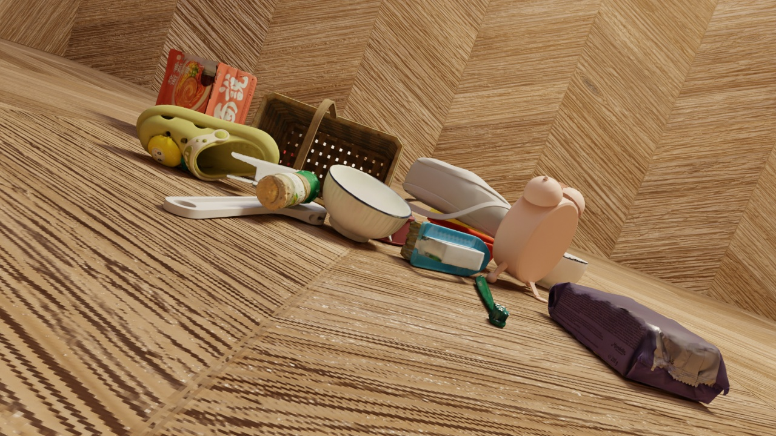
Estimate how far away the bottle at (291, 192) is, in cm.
64.4
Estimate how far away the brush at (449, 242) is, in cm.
70.5
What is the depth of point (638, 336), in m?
0.560
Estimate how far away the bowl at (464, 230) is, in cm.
86.8
